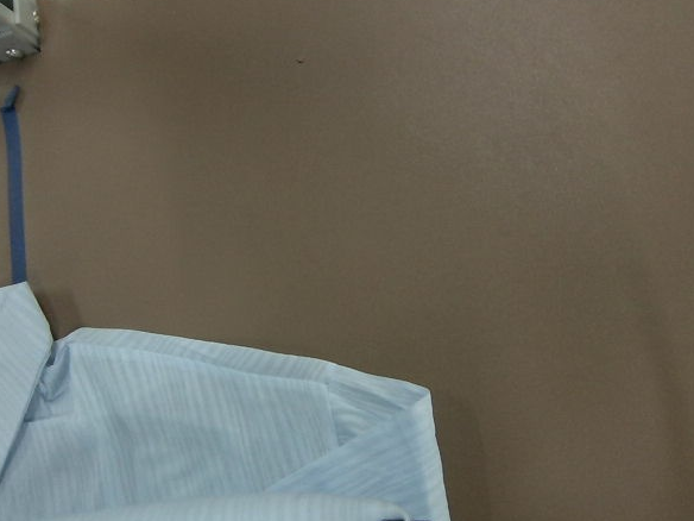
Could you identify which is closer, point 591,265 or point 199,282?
point 591,265

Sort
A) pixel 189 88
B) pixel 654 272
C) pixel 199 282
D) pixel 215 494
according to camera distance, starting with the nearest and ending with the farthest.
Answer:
1. pixel 654 272
2. pixel 215 494
3. pixel 199 282
4. pixel 189 88

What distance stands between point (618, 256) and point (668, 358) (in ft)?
0.163

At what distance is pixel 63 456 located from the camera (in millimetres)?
299

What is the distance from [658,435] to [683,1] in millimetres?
206

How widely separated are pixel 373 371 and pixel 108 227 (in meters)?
0.172

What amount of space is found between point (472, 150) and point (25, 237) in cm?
26.1

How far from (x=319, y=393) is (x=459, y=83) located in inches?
6.79

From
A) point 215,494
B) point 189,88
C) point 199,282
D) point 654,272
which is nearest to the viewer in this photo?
point 654,272

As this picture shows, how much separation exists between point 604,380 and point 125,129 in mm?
288

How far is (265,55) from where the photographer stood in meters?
0.310

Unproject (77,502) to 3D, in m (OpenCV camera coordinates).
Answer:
(-0.142, 0.128, 0.293)

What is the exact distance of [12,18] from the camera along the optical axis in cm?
31.6

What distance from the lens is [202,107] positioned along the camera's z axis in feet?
1.030

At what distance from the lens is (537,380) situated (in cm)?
25.1

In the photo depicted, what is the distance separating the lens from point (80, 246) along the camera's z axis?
1.041 feet

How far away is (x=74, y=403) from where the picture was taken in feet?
0.991

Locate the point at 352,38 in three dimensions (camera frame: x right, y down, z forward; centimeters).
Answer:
(0.3, -12.1, 29.9)

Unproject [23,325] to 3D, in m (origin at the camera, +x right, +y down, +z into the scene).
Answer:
(-0.182, 0.036, 0.313)

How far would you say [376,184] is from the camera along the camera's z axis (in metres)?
0.284

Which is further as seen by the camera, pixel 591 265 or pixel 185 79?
pixel 185 79

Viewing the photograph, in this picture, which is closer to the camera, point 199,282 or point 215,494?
point 215,494

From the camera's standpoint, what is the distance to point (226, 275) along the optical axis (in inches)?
11.60
